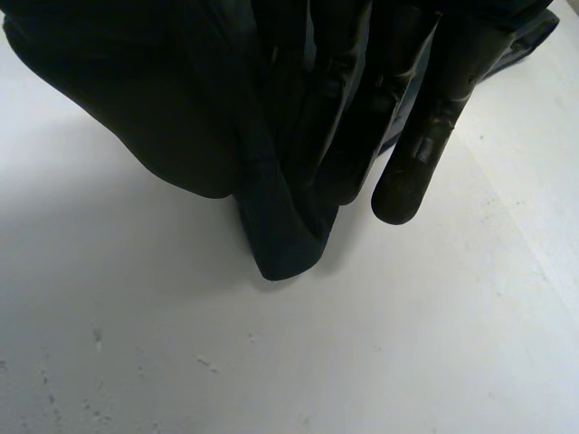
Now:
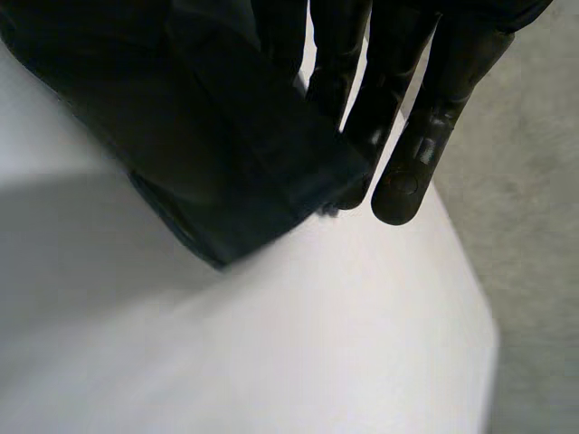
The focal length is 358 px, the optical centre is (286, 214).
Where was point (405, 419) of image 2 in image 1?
out of view
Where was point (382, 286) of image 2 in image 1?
out of view
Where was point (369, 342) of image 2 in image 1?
out of view
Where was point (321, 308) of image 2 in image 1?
out of view
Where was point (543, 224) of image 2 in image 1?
out of view
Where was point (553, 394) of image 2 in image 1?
out of view
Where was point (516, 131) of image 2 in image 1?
out of view
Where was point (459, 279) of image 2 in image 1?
out of view
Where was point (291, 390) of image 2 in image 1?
out of view
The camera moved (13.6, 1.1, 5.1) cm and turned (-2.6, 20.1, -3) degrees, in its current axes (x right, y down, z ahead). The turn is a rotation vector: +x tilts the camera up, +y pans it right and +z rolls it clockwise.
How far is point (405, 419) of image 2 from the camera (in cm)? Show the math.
In image 1: out of view, so can't triangulate
Depth ≈ 31.8 cm
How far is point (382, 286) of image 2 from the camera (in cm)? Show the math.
In image 1: out of view, so can't triangulate
Depth ≈ 36.7 cm
